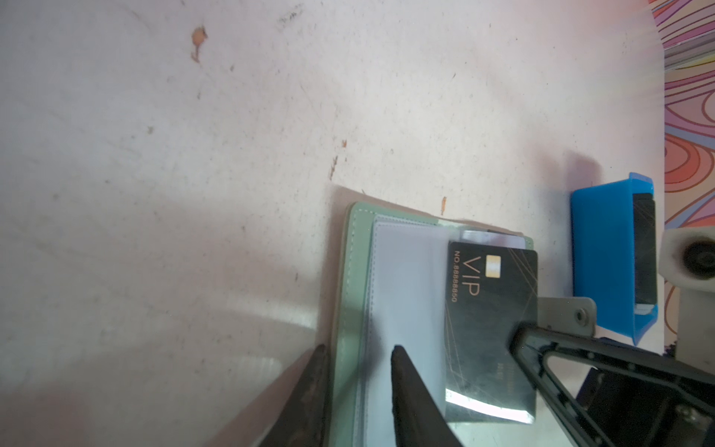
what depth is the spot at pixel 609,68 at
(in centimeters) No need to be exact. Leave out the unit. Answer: 31
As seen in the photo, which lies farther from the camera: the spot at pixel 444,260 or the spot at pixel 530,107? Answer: spot at pixel 530,107
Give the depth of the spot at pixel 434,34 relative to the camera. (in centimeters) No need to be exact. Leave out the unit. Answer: 14
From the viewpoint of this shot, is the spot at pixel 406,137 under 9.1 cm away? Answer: No
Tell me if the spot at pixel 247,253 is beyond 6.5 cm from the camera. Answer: Yes
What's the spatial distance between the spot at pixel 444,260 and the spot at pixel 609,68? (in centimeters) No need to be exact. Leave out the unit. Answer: 39
